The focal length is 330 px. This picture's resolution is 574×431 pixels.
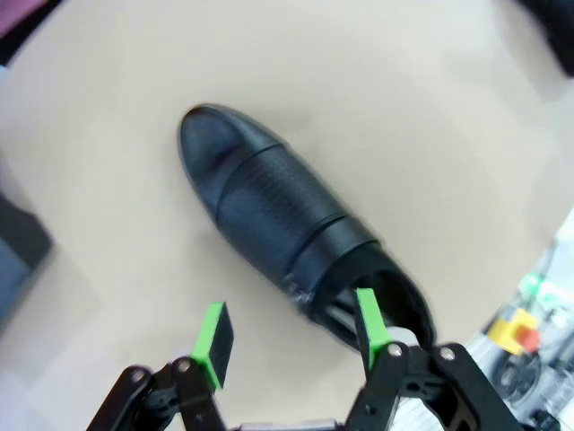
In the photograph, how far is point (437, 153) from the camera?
0.976 ft

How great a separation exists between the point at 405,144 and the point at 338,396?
0.276m

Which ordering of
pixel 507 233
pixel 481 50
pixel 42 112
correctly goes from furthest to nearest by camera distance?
pixel 507 233, pixel 481 50, pixel 42 112

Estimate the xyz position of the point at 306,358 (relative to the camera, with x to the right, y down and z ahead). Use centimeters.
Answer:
(1.9, 14.1, 31.1)

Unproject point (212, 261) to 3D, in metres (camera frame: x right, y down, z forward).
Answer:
(-0.068, 0.037, 0.286)

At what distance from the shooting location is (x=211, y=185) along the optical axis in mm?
246

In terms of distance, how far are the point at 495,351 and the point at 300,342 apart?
0.460 m

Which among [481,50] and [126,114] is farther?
[481,50]

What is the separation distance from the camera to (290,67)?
270mm

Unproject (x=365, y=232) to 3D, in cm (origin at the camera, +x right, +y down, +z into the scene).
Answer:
(5.4, 0.8, 22.3)

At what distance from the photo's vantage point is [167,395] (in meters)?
0.092

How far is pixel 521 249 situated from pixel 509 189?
8.0 cm

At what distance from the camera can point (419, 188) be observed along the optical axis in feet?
0.984

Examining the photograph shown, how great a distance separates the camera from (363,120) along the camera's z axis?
11.19 inches

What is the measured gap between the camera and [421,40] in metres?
0.279

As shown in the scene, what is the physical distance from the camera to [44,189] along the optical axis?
25.6 cm

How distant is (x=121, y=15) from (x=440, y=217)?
377mm

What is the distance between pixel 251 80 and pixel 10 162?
10.43 inches

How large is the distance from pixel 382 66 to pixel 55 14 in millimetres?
346

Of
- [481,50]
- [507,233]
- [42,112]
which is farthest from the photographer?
[507,233]

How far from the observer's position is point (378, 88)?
11.08 inches

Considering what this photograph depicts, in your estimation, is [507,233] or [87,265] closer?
[87,265]
